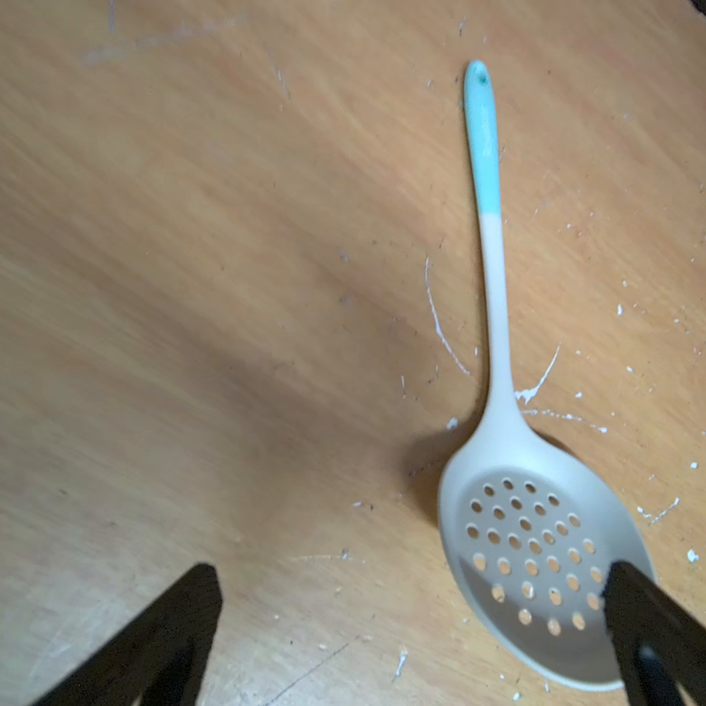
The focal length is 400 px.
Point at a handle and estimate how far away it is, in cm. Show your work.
Position in the image: (478, 79)
Opposite edges: (473, 62), (502, 416)
Apparent size = sqrt((502 - 473)^2 + (416 - 62)^2) = 355 px
Actual size ≈ 21.2 cm
Distance = focal length * actual size / apparent size = 400 * 21.2 / 355 = 23.9 cm
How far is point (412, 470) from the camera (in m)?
0.20
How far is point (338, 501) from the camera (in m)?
0.18
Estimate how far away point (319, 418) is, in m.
0.18
